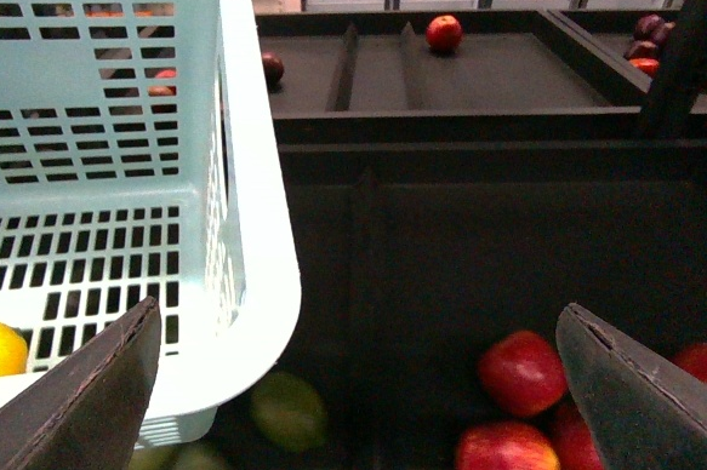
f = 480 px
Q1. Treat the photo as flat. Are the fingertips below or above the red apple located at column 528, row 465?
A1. Above

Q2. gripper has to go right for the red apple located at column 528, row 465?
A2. Yes

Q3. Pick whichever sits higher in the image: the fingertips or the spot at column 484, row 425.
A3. The fingertips

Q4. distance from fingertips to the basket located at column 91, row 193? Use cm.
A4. Roughly 36.4 cm

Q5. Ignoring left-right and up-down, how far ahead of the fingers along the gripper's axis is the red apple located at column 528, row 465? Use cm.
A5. Roughly 15.8 cm

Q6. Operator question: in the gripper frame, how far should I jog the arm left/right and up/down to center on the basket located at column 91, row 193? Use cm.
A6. Left: 20.0 cm / down: 11.9 cm

